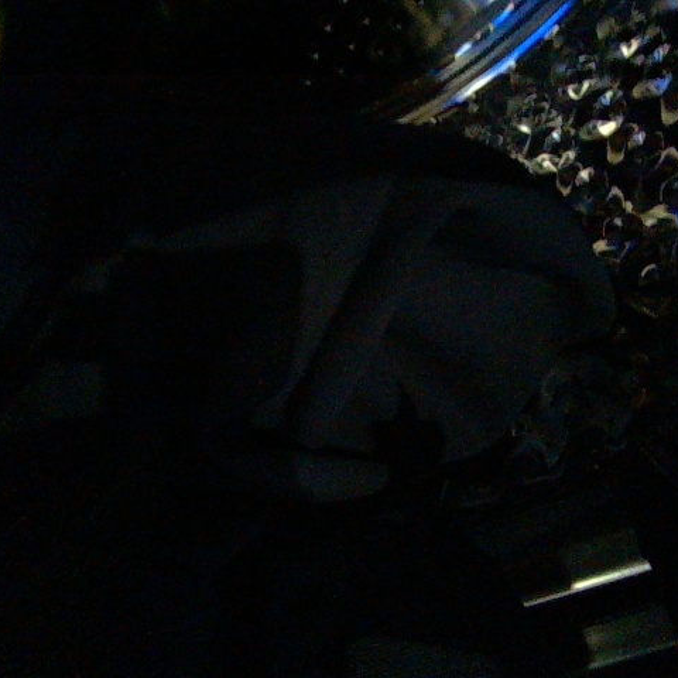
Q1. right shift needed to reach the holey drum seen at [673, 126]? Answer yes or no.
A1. Yes.

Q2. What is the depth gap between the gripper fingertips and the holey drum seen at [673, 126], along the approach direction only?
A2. 22.9 cm.

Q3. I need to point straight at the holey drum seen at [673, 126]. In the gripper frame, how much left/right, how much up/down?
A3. Right: 16.7 cm and up: 2.1 cm.

